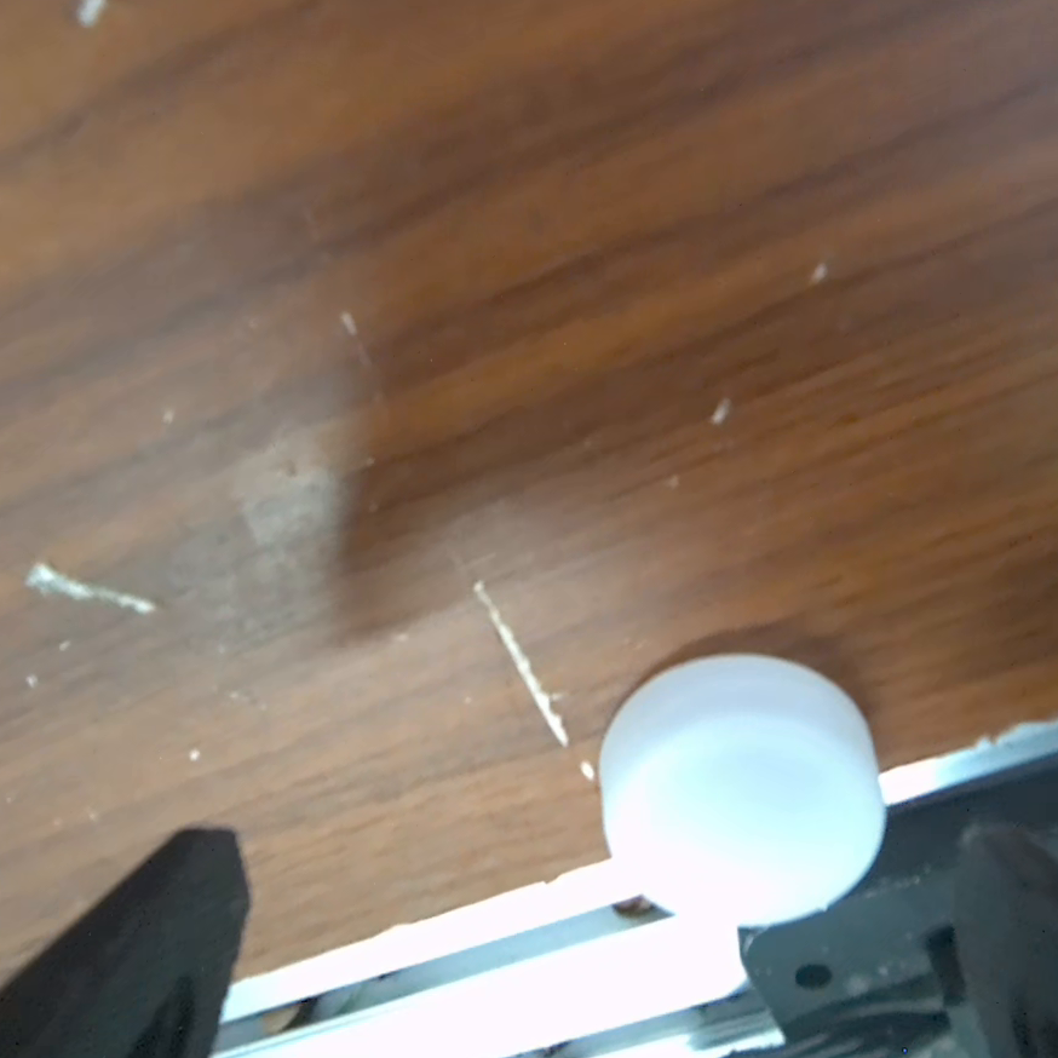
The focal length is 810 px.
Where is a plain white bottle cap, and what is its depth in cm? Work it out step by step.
Location: (737, 765)
Endpoints: (603, 807), (877, 773)
Size in pixels = √((877 − 603)² + (807 − 773)²) = 276 px
True size ≈ 3.8 cm
Distance = focal length × true size ÷ size in pixels = 810 × 3.8 ÷ 276 = 11.2 cm
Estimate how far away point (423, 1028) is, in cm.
15.2
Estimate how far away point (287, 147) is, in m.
0.093
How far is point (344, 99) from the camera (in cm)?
9.1
